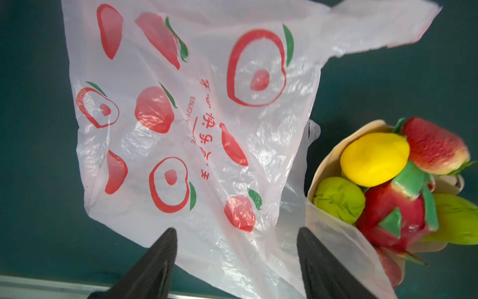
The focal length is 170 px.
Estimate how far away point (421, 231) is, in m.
0.22
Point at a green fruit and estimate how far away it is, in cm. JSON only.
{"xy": [339, 198], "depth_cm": 23.0}
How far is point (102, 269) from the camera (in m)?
0.30
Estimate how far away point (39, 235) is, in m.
0.28
